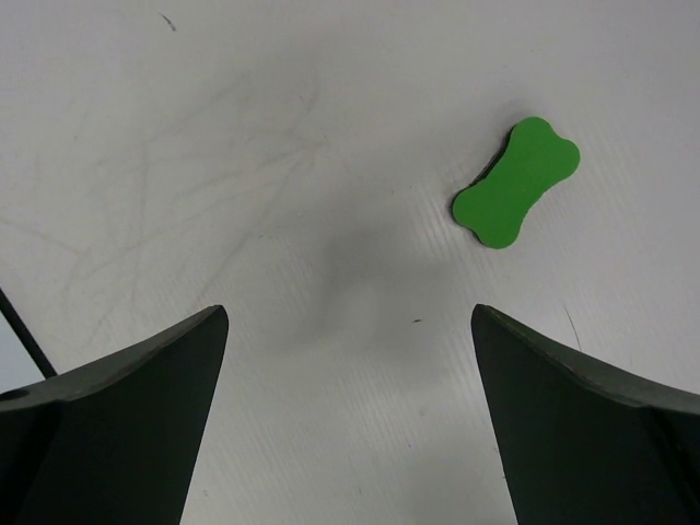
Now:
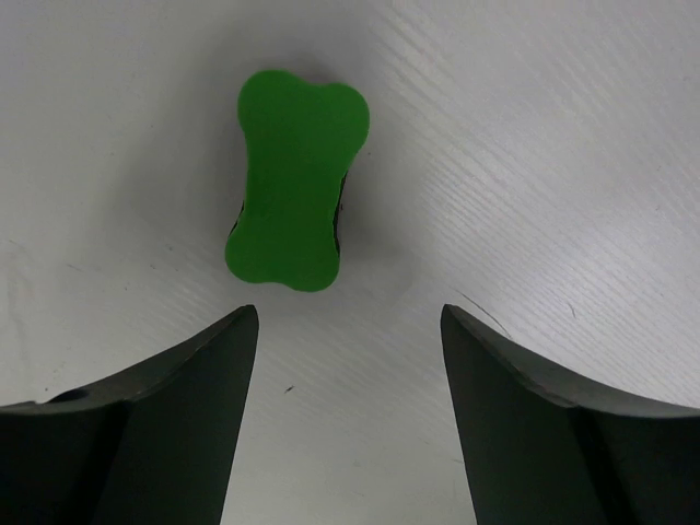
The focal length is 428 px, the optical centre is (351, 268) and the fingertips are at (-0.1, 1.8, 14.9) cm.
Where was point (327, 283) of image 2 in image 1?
[503, 246]
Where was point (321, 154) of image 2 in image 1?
[542, 171]
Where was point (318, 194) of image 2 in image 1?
[528, 191]
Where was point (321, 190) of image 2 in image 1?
[531, 190]
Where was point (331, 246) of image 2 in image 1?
[518, 224]
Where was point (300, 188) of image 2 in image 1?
[520, 183]
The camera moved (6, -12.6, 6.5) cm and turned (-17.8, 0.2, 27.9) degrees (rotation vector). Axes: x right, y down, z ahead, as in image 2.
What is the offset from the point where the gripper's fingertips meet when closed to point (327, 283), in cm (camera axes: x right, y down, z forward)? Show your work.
In image 1: (503, 246)
Lens distortion: small
Corrected for the turn = (503, 246) rotated by (17.8, -0.2, -27.9) degrees = (451, 34)
Shift in y = 34 - 283 = -249 px
Pixels from centre = 34 - 268 = -234 px
Depth = (focal length * move down - pixels from centre * move ahead) / shift = (428 * (-12.6) - (-234) * 6.5) / (-249) = (-5392.8 - (-1521)) / (-249) = -3871.8 / (-249) = 15.5 cm
Right of the camera = (x - centre x) * depth / focal length = (327 - 351) * 15.5 / 428 = -0.9 cm
Down from the camera = (y - centre y) * depth / focal length = (283 - 268) * 15.5 / 428 = 0.5 cm
Offset = (right, down, depth) - fingertips = (-0.9, 0.5, 15.5) - (-0.1, 1.8, 14.9) = (-0.8, -1.3, 0.6) cm
Between the fingers? maybe
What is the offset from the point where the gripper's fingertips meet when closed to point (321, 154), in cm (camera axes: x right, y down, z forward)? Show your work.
In image 1: (542, 171)
Lens distortion: small
Corrected for the turn = (542, 171) rotated by (17.8, -0.2, -27.9) degrees = (458, -77)
Shift in y = -77 - 154 = -231 px
Pixels from centre = -77 - 268 = -345 px
Depth = (focal length * move down - pixels from centre * move ahead) / shift = (428 * (-12.6) - (-345) * 6.5) / (-231) = (-5392.8 - (-2242.5)) / (-231) = -3150.3 / (-231) = 13.6 cm
Right of the camera = (x - centre x) * depth / focal length = (321 - 351) * 13.6 / 428 = -1.0 cm
Down from the camera = (y - centre y) * depth / focal length = (154 - 268) * 13.6 / 428 = -3.6 cm
Offset = (right, down, depth) - fingertips = (-1.0, -3.6, 13.6) - (-0.1, 1.8, 14.9) = (-0.9, -5.4, -1.3) cm
Between the fingers? no
